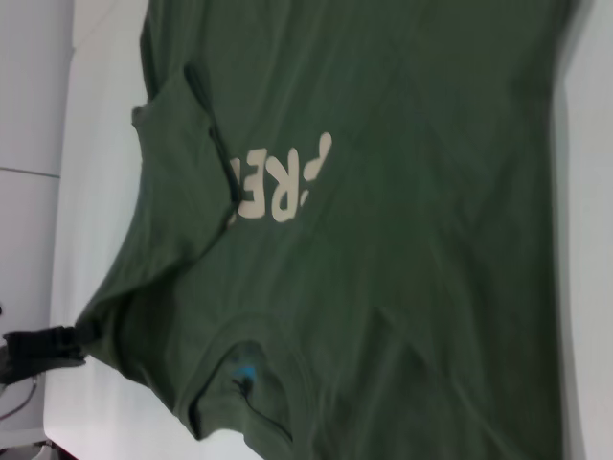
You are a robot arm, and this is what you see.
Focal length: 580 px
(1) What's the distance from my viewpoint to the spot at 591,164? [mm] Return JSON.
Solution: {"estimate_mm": 238}
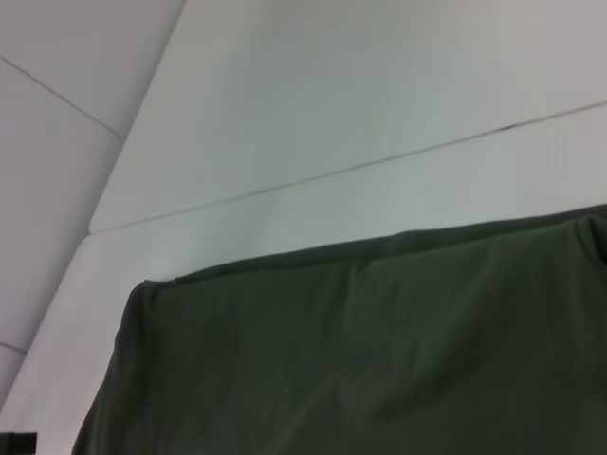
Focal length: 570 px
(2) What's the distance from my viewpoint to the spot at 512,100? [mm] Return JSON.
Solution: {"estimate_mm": 429}
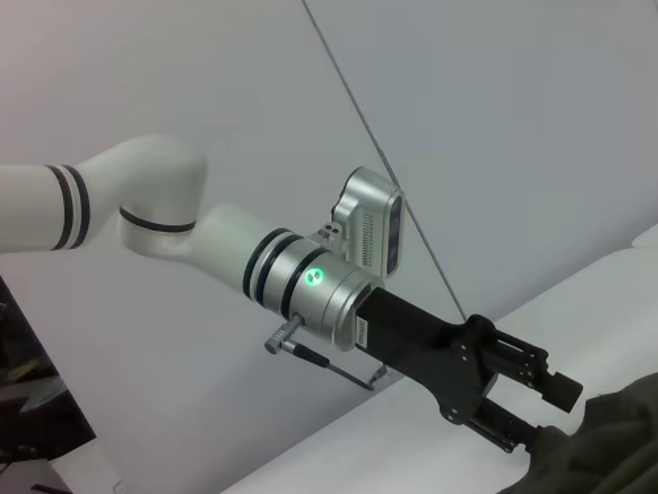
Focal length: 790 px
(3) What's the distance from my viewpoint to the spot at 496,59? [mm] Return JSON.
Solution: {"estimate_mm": 898}
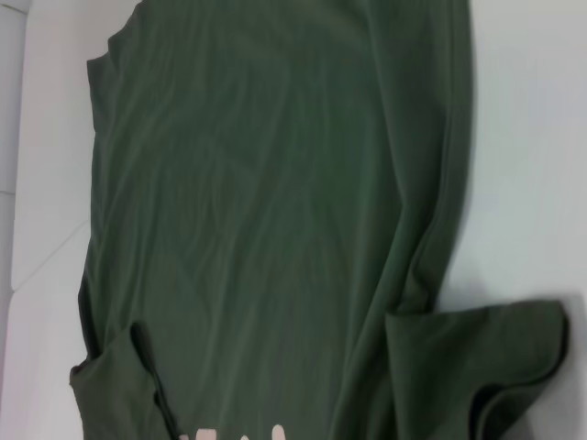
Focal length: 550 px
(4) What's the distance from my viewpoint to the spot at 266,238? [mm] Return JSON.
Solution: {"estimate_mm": 383}
